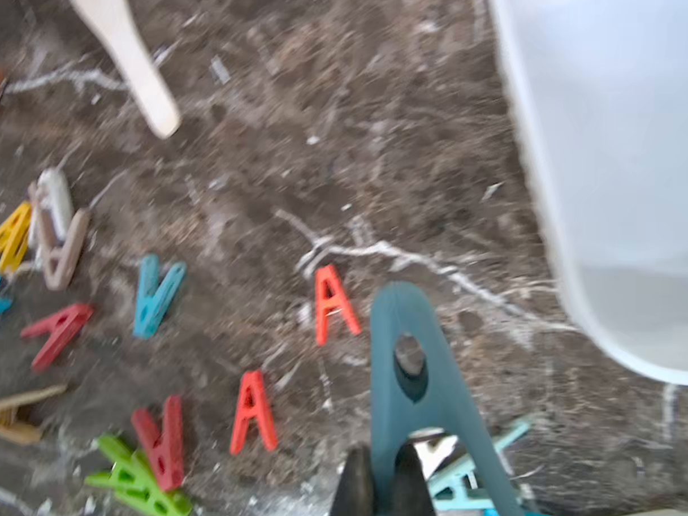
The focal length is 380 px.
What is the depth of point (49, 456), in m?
0.288
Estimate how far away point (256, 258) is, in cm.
28.3
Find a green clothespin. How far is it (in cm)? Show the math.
Position in the image: (166, 506)
Endpoints: (128, 505), (149, 465)
Apparent size = sqrt((149 - 128)^2 + (505 - 465)^2) = 45 px
Real size: about 2.9 cm
Depth = focal length * real size / apparent size = 380 * 2.9 / 45 = 24.5 cm
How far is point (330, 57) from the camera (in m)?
0.297
